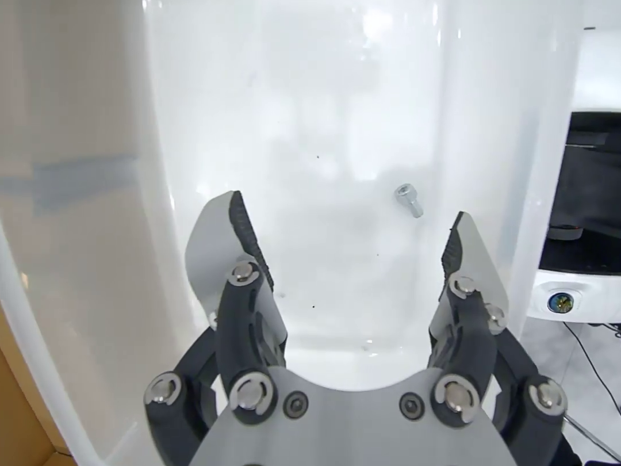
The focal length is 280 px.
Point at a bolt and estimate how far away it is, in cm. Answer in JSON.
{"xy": [409, 200], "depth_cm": 17.7}
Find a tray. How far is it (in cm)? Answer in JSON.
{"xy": [489, 76], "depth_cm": 15.5}
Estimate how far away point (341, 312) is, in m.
0.203
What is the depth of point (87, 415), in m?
0.128
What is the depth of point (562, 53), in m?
0.149
